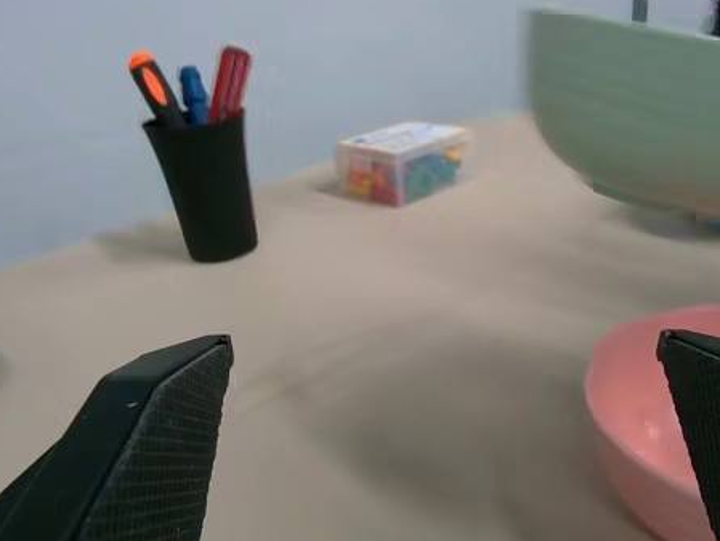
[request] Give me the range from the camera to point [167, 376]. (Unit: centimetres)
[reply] 8.0
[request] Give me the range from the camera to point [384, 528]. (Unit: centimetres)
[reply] 25.4
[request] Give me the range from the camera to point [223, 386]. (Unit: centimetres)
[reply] 10.0
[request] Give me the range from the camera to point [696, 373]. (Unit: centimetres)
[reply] 8.8
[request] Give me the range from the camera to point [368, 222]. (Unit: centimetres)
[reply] 60.2
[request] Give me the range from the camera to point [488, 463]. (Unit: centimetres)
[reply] 27.9
